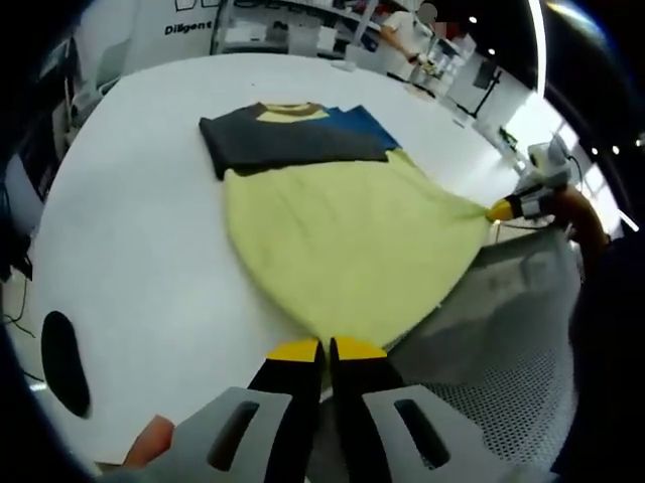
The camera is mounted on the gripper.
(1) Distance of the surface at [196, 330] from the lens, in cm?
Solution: about 13.6 cm
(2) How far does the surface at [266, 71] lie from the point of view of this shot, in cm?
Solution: about 50.6 cm
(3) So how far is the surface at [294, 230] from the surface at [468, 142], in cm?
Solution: about 103.9 cm
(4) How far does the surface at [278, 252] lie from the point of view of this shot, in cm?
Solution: about 19.5 cm
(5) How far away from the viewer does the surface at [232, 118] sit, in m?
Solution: about 0.290 m
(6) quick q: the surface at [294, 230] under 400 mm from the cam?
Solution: yes
